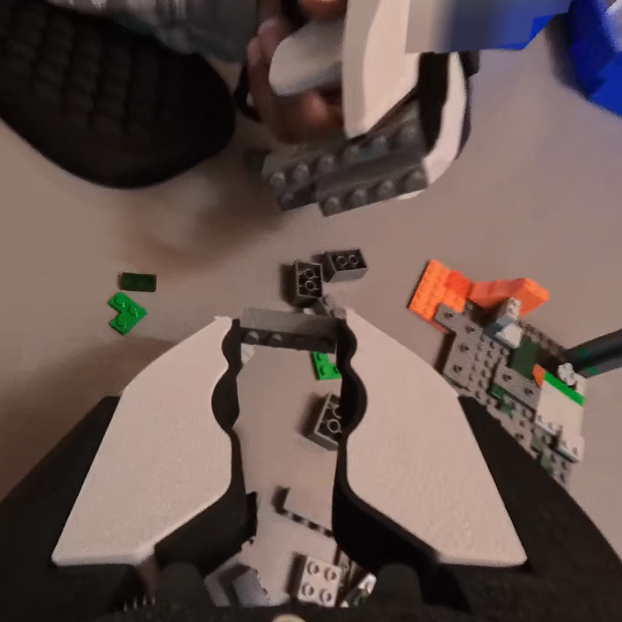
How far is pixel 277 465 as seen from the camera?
18.9 cm

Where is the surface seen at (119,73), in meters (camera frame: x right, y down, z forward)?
(-0.111, -0.134, 0.248)

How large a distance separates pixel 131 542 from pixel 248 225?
212 millimetres

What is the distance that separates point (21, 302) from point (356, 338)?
0.160 m

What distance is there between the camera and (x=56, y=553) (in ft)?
0.188

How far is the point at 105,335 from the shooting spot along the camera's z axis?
190 millimetres

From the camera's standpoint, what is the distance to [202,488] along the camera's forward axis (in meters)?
0.069

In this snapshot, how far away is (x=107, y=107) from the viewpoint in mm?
232

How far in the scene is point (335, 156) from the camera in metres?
0.130

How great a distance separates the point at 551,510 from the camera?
69 mm

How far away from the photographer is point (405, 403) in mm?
91

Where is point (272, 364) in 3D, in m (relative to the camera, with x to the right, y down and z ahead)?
(-0.021, 0.029, 0.214)

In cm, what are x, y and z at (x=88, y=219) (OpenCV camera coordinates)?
(-11.7, -4.6, 21.7)

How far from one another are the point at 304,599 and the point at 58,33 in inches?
12.63

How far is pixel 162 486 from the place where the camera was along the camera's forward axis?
0.227ft
